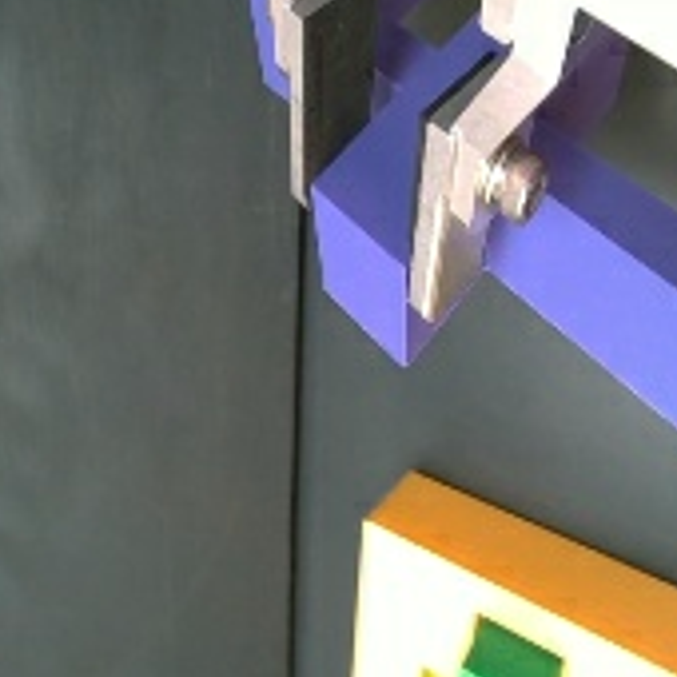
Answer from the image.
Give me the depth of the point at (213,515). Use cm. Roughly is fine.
37 cm
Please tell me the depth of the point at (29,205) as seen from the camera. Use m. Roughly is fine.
0.30 m
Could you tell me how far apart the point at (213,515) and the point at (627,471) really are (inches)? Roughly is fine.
9 in
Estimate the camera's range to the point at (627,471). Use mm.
283 mm
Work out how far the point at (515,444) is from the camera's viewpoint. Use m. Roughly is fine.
0.31 m
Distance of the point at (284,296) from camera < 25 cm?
No
